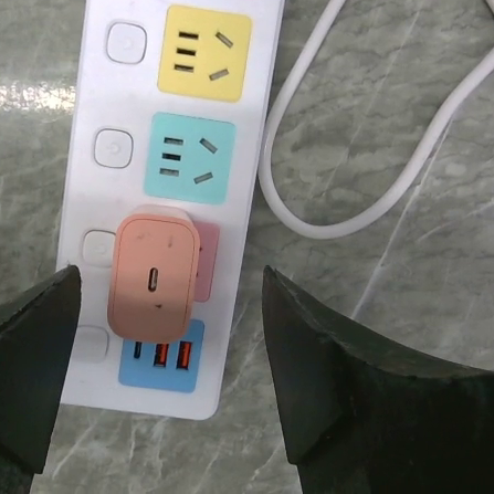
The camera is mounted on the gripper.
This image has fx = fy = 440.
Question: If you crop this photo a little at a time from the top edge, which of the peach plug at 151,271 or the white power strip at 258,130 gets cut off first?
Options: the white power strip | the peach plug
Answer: the white power strip

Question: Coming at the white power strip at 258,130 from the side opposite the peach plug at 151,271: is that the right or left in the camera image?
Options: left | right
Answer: right

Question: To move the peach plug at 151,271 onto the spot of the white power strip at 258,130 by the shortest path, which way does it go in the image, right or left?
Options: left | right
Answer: right

